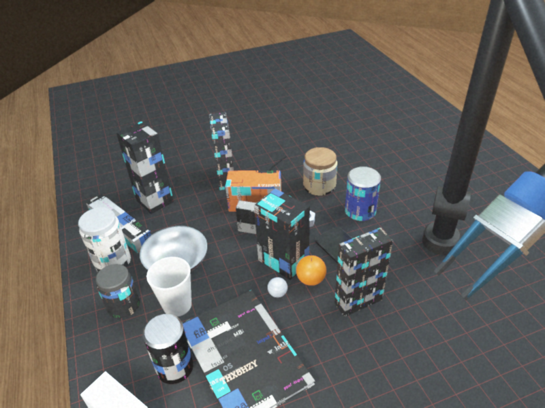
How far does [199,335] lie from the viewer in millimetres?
909

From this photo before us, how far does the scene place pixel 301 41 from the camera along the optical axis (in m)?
1.925

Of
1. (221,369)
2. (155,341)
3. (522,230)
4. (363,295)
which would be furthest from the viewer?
(363,295)

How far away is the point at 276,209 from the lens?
939 mm

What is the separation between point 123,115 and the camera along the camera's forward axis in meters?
1.545

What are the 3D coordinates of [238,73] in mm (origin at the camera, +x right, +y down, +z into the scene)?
(-120, -466, 1734)

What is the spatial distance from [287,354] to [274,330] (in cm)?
5.6

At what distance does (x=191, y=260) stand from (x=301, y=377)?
0.365 m

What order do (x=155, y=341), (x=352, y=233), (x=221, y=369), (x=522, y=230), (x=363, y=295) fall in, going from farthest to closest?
1. (x=352, y=233)
2. (x=363, y=295)
3. (x=221, y=369)
4. (x=155, y=341)
5. (x=522, y=230)

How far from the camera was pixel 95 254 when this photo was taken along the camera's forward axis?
999 millimetres

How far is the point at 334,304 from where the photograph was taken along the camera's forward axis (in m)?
0.964

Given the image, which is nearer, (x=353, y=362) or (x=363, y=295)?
(x=353, y=362)

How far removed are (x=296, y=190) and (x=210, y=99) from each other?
550 mm

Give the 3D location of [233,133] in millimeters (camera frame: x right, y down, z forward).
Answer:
(-117, -210, 1443)

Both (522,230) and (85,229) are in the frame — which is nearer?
(522,230)

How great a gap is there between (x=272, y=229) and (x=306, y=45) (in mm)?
1156

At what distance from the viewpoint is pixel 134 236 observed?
42.36 inches

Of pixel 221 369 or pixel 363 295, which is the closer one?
pixel 221 369

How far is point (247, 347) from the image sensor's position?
2.908 feet

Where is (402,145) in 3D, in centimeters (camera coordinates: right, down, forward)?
(36.7, -16.6, 136.5)

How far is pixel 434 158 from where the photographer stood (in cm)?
131.4

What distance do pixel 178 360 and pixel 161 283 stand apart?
19.4 cm

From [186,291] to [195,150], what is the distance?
56.6cm
